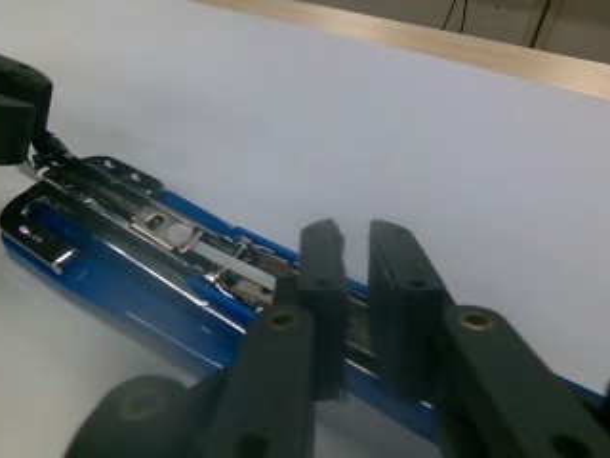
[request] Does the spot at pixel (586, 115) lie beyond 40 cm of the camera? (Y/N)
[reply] N
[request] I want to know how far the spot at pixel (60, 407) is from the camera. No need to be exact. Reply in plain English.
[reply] Relative to the camera, the spot at pixel (60, 407) sits at a depth of 13 cm.
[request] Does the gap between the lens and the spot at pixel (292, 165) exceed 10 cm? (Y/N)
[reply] Y
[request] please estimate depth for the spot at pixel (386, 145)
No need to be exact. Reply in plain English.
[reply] The spot at pixel (386, 145) lies at roughly 22 cm from the camera.
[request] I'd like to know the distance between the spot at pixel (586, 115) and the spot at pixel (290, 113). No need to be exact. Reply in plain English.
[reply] distance from the spot at pixel (586, 115) to the spot at pixel (290, 113) is roughly 17 cm
